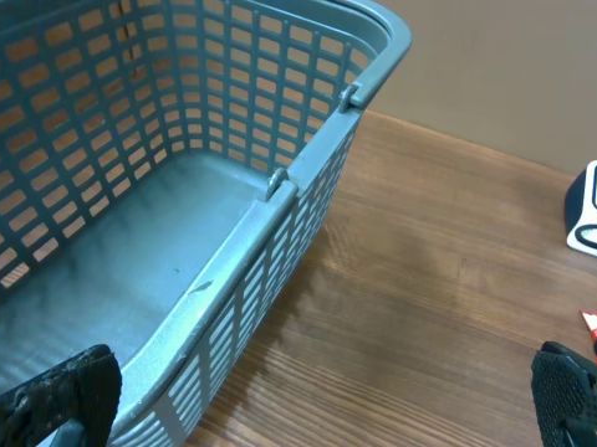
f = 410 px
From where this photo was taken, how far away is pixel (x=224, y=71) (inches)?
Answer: About 19.2 inches
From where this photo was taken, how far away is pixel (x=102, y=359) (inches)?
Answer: About 3.6 inches
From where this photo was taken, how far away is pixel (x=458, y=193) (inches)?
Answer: About 24.6 inches
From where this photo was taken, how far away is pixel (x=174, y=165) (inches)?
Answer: About 22.2 inches
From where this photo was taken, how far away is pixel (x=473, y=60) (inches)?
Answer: About 24.5 inches
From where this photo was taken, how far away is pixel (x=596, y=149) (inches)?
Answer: About 25.2 inches
